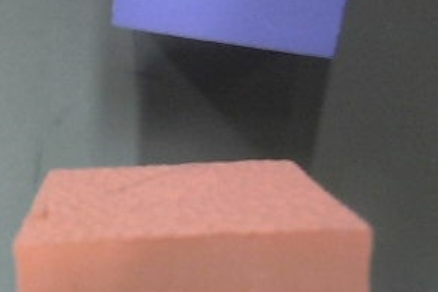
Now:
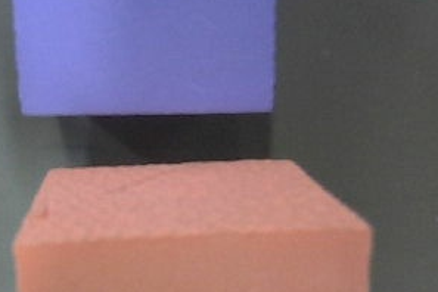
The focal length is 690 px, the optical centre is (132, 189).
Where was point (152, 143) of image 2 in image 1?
[215, 83]
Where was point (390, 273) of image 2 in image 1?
[410, 240]
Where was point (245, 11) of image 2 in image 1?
out of view
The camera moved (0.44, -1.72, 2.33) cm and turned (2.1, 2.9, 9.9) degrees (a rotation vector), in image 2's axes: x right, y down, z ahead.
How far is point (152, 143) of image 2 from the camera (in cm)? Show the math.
Same point in image 1: (215, 83)
Lens distortion: small
Corrected for the turn = (215, 83) rotated by (-2.1, -2.9, -9.9) degrees = (163, 99)
Parallax in y = 99 - 143 = -44 px
Pixels from centre = 99 - 189 = -90 px
Depth = (focal length · move down - pixels from centre · move ahead) / parallax = (690 · (-1.72) - (-90) · 2.33) / (-44) = (-1186.8 - (-209.7)) / (-44) = -977.1 / (-44) = 22.2 cm
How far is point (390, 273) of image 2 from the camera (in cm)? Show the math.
Same point in image 1: (410, 240)
Lens distortion: small
Corrected for the turn = (410, 240) rotated by (-2.1, -2.9, -9.9) degrees = (378, 219)
Parallax in y = 219 - 273 = -54 px
Pixels from centre = 219 - 189 = 30 px
Depth = (focal length · move down - pixels from centre · move ahead) / parallax = (690 · (-1.72) - 30 · 2.33) / (-54) = (-1186.8 - 69.9) / (-54) = -1256.7 / (-54) = 23.3 cm
